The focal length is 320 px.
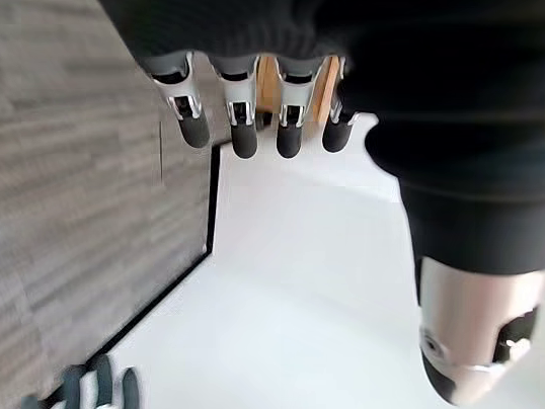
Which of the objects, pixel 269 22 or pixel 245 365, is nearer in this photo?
pixel 269 22

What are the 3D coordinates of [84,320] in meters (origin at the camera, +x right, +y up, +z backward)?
(-0.578, -0.359, -0.991)

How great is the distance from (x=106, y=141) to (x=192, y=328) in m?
0.77

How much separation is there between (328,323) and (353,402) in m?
0.34

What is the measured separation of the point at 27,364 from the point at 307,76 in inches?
42.37

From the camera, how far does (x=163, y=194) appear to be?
117.1cm

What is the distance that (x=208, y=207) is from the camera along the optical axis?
1.52 metres

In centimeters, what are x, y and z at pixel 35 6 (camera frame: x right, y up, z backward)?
(-44.4, 37.2, -63.4)

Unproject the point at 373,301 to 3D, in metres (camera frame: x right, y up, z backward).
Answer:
(0.460, -0.442, -1.400)

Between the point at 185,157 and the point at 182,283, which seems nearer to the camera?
the point at 185,157

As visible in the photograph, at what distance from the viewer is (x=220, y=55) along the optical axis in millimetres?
85

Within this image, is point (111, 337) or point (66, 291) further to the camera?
point (111, 337)

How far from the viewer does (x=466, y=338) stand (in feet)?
0.30

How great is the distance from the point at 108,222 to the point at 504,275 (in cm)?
104.1

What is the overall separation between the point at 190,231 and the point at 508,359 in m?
1.43

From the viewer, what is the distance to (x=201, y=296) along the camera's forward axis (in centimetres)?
140.5

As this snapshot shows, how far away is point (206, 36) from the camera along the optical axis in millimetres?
79

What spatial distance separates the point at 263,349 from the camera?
121.8 centimetres

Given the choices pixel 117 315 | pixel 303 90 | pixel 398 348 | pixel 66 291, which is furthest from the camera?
pixel 398 348

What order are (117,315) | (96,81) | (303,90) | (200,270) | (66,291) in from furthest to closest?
(200,270) > (117,315) > (66,291) > (96,81) > (303,90)

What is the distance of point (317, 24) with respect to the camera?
0.07 m

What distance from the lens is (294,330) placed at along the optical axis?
4.321 feet

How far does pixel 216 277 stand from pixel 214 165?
0.53 metres
